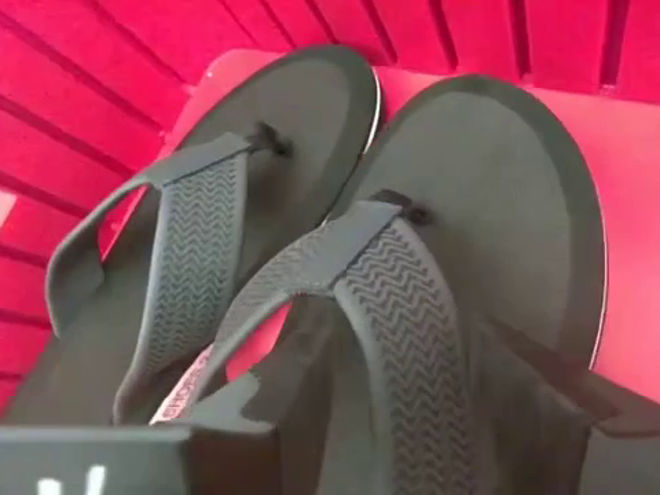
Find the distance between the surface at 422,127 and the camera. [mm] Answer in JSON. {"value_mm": 170}
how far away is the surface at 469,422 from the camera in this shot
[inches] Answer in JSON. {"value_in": 4.1}
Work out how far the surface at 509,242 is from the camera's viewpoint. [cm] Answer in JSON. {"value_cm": 13.4}
